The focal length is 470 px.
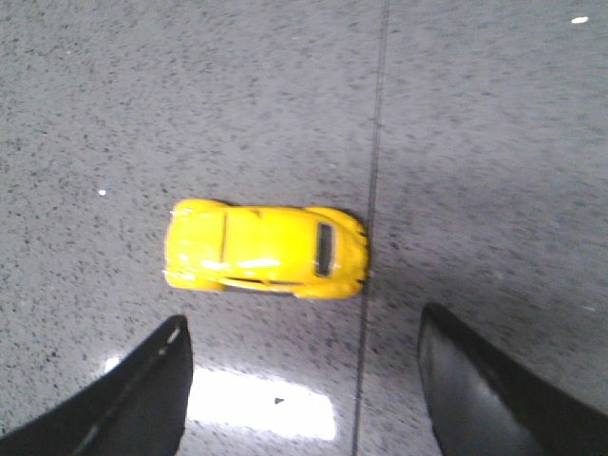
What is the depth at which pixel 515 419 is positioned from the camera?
6.8 centimetres

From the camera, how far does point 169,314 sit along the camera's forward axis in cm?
25.6

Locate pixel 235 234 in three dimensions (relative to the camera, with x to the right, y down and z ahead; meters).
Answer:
(-0.032, 0.008, 0.226)

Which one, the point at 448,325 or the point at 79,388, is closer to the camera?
the point at 448,325

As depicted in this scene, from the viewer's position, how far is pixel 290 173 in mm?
267

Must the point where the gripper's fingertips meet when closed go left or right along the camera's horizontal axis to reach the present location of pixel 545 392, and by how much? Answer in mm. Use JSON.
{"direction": "right", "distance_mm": 36}

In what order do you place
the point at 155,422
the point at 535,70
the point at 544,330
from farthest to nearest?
the point at 535,70
the point at 544,330
the point at 155,422

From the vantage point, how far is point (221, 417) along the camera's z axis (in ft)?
0.796

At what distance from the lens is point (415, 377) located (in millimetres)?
239

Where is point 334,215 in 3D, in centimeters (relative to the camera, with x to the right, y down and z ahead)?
(1.7, -0.1, 23.9)

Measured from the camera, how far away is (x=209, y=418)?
0.797 feet

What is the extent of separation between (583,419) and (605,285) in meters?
0.207

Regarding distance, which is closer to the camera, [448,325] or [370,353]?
[448,325]

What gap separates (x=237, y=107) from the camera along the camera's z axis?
0.911 feet

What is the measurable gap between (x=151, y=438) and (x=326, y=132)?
0.682ft

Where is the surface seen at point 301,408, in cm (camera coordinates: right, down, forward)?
(0.0, 9.8, 24.0)

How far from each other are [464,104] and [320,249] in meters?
0.123

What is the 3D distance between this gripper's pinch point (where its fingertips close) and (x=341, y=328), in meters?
0.134

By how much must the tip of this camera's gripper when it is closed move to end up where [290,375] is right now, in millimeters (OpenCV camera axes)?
(-9, 50, 127)

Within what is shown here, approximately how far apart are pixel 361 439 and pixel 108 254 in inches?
6.61

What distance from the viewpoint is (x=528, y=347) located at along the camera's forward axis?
237 mm

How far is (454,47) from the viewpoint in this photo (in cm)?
27.4

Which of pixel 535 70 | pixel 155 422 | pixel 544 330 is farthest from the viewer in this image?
pixel 535 70

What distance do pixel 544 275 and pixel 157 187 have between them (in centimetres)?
21.6

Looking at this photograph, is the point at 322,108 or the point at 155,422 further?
the point at 322,108

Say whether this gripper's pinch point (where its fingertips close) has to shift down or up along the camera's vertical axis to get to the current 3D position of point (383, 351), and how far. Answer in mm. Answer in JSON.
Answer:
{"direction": "down", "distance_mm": 37}

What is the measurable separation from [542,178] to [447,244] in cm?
6.3
